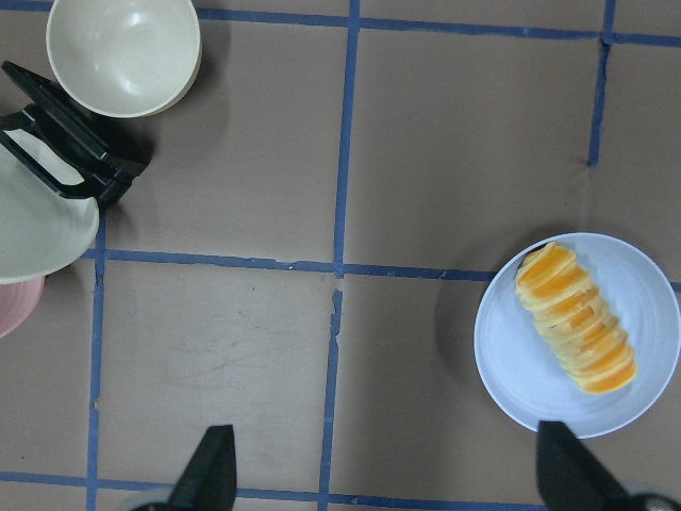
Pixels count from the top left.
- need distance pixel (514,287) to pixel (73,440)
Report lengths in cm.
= 47.8
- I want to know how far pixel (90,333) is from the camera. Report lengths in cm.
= 50.4
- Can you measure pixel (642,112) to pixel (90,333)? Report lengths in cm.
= 59.3
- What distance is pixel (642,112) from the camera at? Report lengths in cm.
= 48.2
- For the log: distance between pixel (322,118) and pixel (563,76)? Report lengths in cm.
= 23.8
